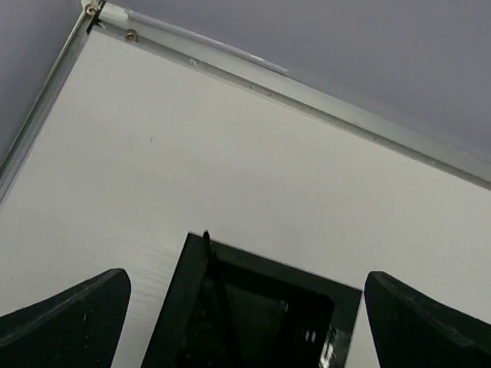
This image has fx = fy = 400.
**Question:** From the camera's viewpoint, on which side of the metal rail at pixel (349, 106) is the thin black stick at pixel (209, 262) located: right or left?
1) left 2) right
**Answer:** 1

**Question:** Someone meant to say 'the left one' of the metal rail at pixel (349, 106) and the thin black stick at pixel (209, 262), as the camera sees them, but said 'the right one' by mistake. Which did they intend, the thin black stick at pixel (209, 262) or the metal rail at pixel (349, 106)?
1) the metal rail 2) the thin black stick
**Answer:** 2

